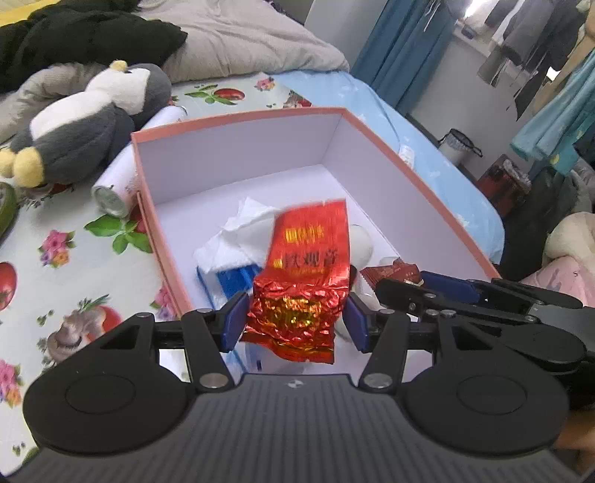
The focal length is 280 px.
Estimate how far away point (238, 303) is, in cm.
12.0
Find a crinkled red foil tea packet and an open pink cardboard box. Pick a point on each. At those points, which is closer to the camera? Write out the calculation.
Crinkled red foil tea packet: at (303, 286), depth ~ 14.1 cm
Open pink cardboard box: at (238, 119), depth ~ 30.9 cm
Compare the depths: 14.1 < 30.9
Answer: crinkled red foil tea packet
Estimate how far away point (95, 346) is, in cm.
6.1
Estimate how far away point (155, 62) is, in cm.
40.8
